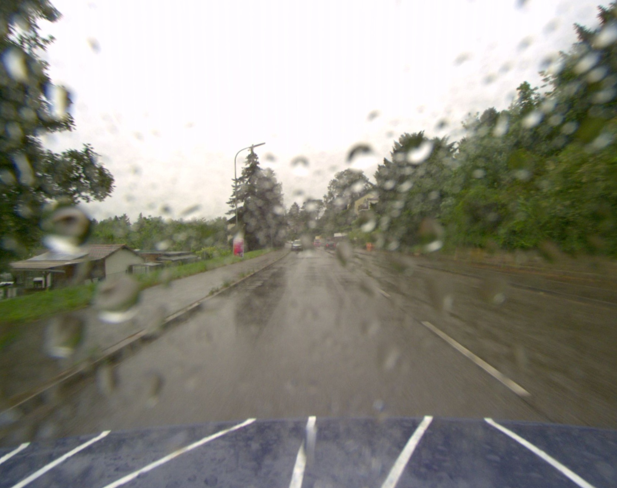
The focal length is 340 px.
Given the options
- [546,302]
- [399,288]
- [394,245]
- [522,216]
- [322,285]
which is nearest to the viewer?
[546,302]

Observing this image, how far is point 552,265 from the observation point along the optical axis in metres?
13.3

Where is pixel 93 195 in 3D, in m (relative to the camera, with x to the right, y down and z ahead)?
(-8.04, -1.82, 12.98)

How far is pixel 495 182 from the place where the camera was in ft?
69.7

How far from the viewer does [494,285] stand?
11777 millimetres

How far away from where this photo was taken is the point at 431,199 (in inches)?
1295

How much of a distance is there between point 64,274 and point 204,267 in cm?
896

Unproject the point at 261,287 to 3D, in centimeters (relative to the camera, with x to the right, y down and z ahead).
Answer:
(-170, 159, 1249)

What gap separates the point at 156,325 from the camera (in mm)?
6637

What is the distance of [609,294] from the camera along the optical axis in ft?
29.9

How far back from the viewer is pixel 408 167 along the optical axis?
3952 cm

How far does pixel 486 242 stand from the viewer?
18.0m

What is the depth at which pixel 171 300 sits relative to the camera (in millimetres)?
9265

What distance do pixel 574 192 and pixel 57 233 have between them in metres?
18.6

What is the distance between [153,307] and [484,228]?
686 inches

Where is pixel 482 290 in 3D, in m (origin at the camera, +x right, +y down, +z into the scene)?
(5.58, 1.49, 10.90)

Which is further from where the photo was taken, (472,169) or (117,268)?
(117,268)

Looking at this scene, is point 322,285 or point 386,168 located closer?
point 322,285

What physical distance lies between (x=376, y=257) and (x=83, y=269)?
2295 cm

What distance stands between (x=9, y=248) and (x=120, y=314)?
682cm

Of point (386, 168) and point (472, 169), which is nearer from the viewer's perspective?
point (472, 169)

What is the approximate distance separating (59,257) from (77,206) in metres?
12.4

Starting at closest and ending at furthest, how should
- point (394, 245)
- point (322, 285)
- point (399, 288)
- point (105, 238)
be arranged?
1. point (399, 288)
2. point (322, 285)
3. point (105, 238)
4. point (394, 245)
